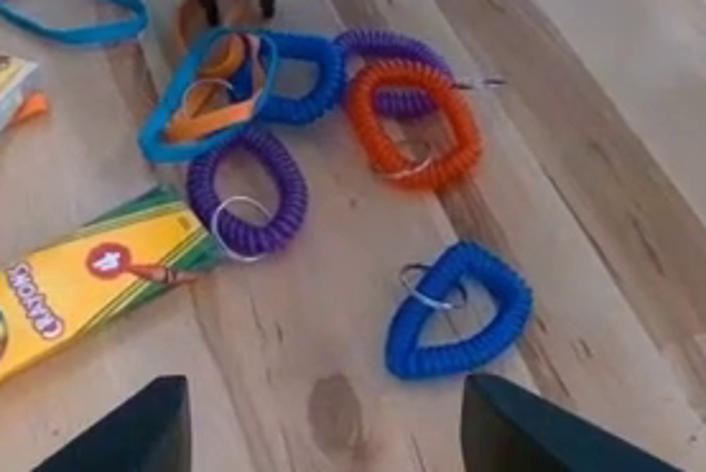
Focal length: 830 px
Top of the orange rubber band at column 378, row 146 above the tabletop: 1.6 centimeters
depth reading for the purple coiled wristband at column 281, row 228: 29.5 centimeters
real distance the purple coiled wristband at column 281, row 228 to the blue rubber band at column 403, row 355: 6.4 centimeters
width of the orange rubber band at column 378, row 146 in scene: 4.5 centimeters
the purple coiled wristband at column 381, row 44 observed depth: 34.5 centimeters
